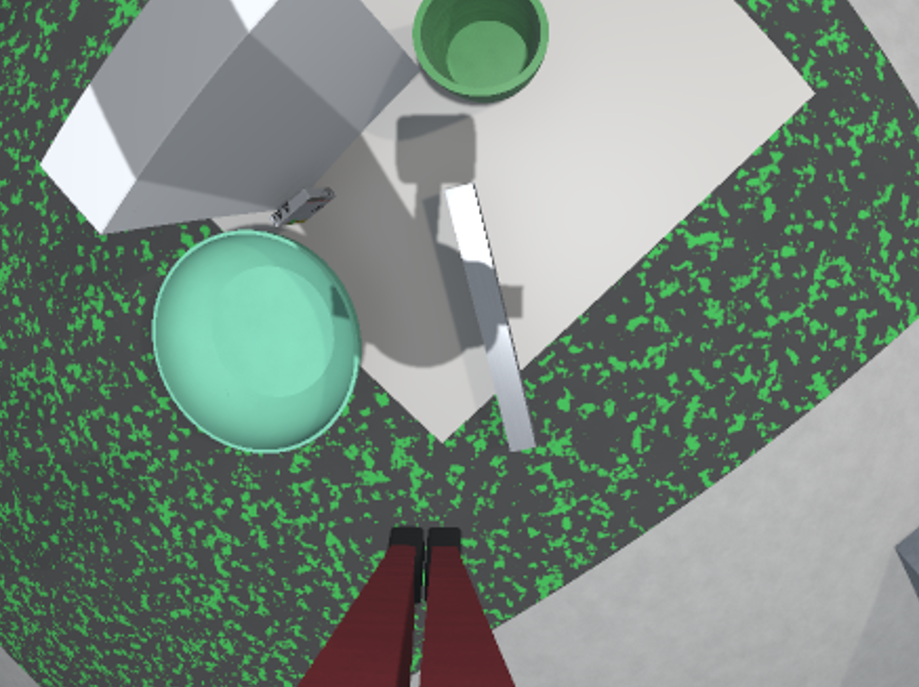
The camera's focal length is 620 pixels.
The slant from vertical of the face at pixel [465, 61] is 90 deg.
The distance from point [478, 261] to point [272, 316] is 162 mm.
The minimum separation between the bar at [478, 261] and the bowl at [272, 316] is 78 mm.
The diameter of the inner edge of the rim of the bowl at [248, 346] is 156 mm.
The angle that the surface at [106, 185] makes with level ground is 0 deg.
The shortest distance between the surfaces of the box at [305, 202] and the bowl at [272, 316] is 7 mm.
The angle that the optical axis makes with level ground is 75 deg.
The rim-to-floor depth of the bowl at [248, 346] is 42 mm.
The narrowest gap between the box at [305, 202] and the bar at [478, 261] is 81 mm.
